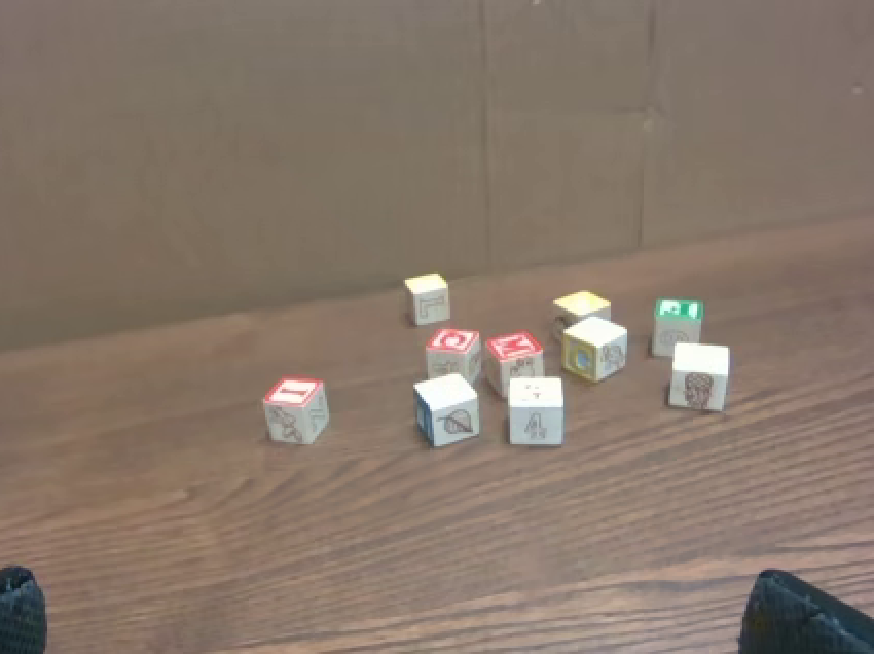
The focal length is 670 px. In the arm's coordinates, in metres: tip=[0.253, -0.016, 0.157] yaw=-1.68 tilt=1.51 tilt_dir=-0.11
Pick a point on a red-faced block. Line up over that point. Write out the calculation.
Red-faced block: at (295, 408)
Where the gripper would land: below the picture
Offset right in the picture ≈ -0.069 m
Offset up in the picture ≈ 0.280 m
Picture right, in the arm's axes = (cos(yaw), sin(yaw)) = (cos(-1.68), sin(-1.68)) = (-0.109, -0.994)
Picture up, in the arm's axes = (-sin(yaw), cos(yaw)) = (0.994, -0.109)
Move = offset right * picture right + offset up * picture up = -0.069 * (-0.109, -0.994) + 0.280 * (0.994, -0.109) = (0.286, 0.038) m
New position = tip + move = (0.253, -0.016) + (0.286, 0.038) = (0.539, 0.022) m
Length of the move = sqrt(0.286^2 + 0.038^2) = 0.289 m
Lined up before the move (within 0.02 m)? 0.289 >= 0.02, so no
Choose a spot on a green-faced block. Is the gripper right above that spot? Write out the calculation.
Green-faced block: at (675, 325)
Where the gripper would land: below the picture
Offset right in the picture ≈ 0.183 m
Offset up in the picture ≈ 0.340 m
Picture right, in the arm's axes = (cos(yaw), sin(yaw)) = (cos(-1.68), sin(-1.68)) = (-0.109, -0.994)
Picture up, in the arm's axes = (-sin(yaw), cos(yaw)) = (0.994, -0.109)
Move = offset right * picture right + offset up * picture up = 0.183 * (-0.109, -0.994) + 0.340 * (0.994, -0.109) = (0.318, -0.219) m
New position = tip + move = (0.253, -0.016) + (0.318, -0.219) = (0.571, -0.235) m
Length of the move = sqrt(0.318^2 + (-0.219)^2) = 0.386 m
Lined up (within 0.02 m)? 0.386 >= 0.02, so no
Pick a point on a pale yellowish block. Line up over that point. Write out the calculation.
Pale yellowish block: at (583, 311)
Where the gripper would land: below the picture
Offset right in the picture ≈ 0.127 m
Offset up in the picture ≈ 0.365 m
Picture right, in the arm's axes = (cos(yaw), sin(yaw)) = (cos(-1.68), sin(-1.68)) = (-0.109, -0.994)
Picture up, in the arm's axes = (-sin(yaw), cos(yaw)) = (0.994, -0.109)
Move = offset right * picture right + offset up * picture up = 0.127 * (-0.109, -0.994) + 0.365 * (0.994, -0.109) = (0.349, -0.166) m
New position = tip + move = (0.253, -0.016) + (0.349, -0.166) = (0.602, -0.182) m
Length of the move = sqrt(0.349^2 + (-0.166)^2) = 0.386 m
Lined up before the move (within 0.02 m)? 0.386 >= 0.02, so no
